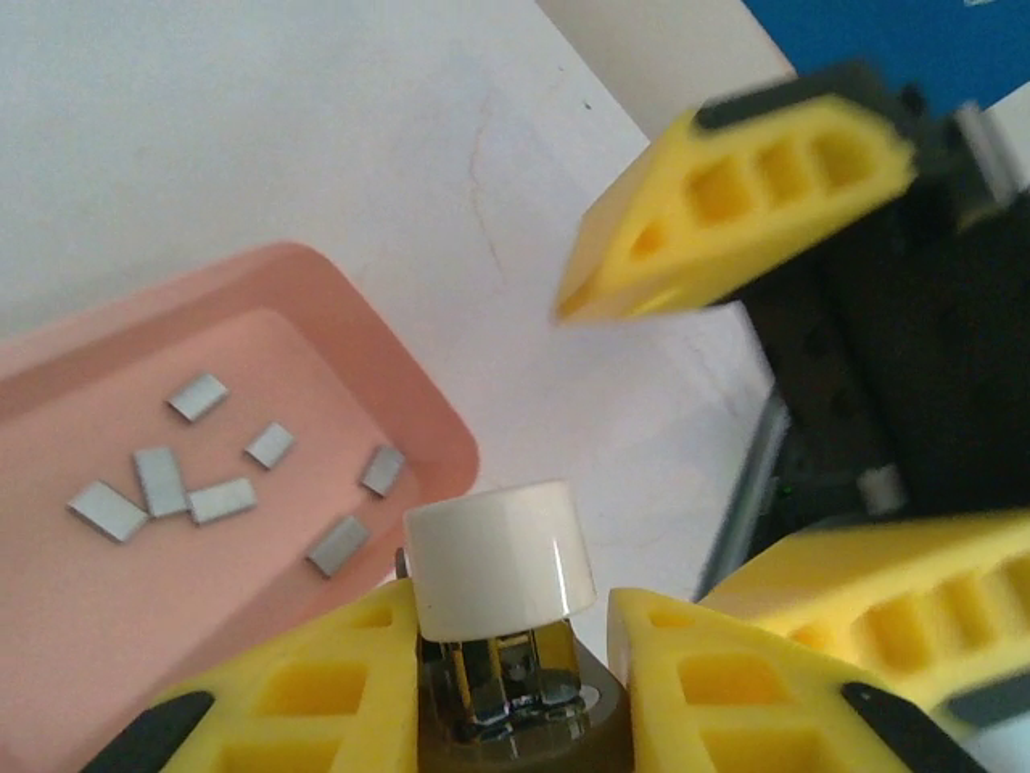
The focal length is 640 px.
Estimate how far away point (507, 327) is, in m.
0.381
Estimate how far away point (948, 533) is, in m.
0.107
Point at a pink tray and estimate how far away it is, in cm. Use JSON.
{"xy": [105, 620], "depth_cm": 20.3}
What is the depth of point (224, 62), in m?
0.340
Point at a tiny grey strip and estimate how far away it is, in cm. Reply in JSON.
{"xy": [98, 503], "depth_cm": 21.1}
